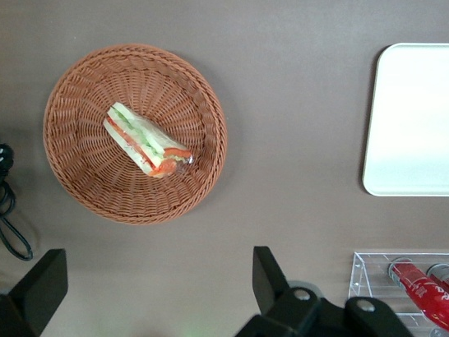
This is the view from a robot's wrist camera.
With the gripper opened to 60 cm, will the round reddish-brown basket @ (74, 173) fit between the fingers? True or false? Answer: true
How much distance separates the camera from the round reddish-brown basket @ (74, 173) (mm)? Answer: I'd estimate 545 mm.
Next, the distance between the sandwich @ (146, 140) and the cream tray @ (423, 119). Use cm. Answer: About 48.1 cm.
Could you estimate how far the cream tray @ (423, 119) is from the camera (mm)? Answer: 557 mm from the camera.
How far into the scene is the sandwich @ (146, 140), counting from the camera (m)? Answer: The sandwich @ (146, 140) sits about 0.486 m away.
